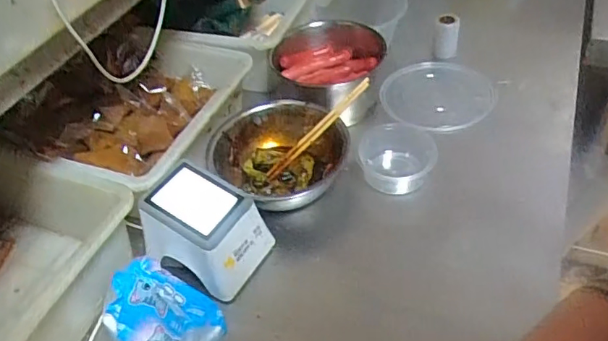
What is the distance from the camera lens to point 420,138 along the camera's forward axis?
2.492ft

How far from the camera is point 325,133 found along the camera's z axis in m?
0.73

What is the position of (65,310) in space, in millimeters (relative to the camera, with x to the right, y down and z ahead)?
(-236, 139, 519)

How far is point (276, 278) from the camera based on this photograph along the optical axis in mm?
650

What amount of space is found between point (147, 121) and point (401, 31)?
0.47m

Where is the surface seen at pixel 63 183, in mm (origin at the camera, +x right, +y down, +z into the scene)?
(-280, 16, 611)

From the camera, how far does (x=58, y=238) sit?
0.68 metres

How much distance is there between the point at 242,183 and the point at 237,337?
21.9 centimetres

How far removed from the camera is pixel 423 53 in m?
1.04

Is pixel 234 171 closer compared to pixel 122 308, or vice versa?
pixel 122 308

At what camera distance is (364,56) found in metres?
0.86

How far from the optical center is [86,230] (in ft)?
2.16

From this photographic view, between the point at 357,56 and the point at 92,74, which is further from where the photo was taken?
the point at 357,56

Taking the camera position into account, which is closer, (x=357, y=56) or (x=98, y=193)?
(x=98, y=193)

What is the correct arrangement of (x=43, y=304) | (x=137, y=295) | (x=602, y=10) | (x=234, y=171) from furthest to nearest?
(x=602, y=10), (x=234, y=171), (x=137, y=295), (x=43, y=304)

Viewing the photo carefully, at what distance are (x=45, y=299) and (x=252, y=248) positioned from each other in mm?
222

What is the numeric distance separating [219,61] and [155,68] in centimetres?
10.1

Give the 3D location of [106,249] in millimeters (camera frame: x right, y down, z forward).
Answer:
(-214, 86, 567)

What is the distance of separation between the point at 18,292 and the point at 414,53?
0.78 metres

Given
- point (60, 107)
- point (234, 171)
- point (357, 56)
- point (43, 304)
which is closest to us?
point (43, 304)

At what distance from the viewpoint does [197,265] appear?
1.904 feet

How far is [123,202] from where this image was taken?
56.9 cm

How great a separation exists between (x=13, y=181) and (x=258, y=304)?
363mm
